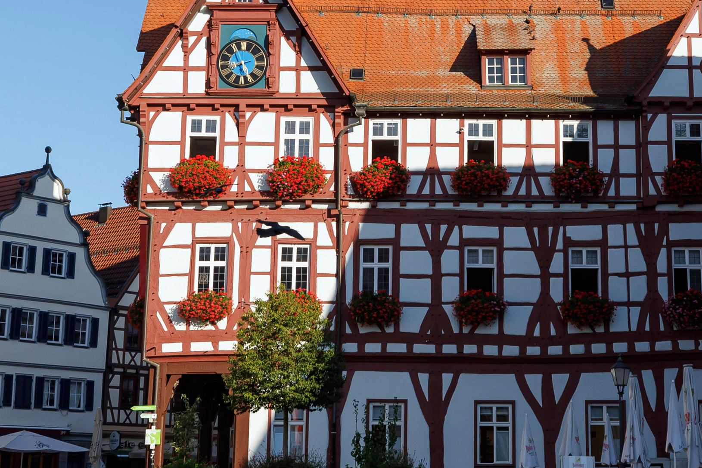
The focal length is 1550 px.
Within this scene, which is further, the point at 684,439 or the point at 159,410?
the point at 159,410

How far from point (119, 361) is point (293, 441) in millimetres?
20086

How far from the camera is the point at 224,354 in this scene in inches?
1504

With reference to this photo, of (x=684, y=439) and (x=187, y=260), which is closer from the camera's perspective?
(x=684, y=439)

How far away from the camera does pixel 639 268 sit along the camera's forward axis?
3834cm

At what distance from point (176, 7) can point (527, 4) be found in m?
9.77

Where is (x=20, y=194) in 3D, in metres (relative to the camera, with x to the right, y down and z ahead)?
(-10.87, -1.37, 53.06)

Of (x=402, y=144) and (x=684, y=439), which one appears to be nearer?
(x=684, y=439)

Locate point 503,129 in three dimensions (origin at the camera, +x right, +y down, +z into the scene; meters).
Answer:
(3.86, -2.66, 39.39)

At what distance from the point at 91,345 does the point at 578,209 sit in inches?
858

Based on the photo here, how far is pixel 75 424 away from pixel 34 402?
1912 mm

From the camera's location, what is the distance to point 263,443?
37889mm

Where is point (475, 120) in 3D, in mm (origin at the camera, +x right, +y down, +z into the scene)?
(3161, -2877, 39427)

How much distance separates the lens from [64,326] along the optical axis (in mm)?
53888

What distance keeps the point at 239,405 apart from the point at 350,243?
497 centimetres

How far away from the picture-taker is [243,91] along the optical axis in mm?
39254

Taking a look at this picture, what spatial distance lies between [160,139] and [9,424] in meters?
15.9

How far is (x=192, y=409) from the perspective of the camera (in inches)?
1497

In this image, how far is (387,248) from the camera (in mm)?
38922

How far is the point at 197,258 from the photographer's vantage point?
38741 mm

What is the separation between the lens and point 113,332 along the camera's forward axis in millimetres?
56326
